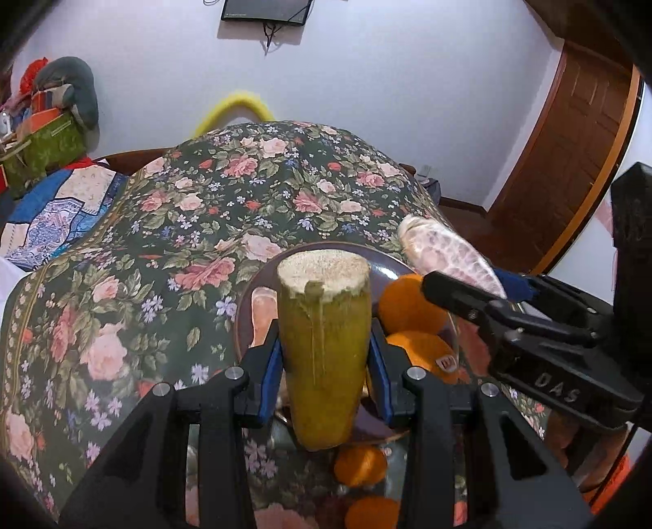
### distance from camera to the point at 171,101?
Around 90.9 centimetres

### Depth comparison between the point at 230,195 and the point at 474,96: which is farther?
The point at 474,96

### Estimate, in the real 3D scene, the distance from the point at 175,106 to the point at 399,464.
Around 150.7 centimetres

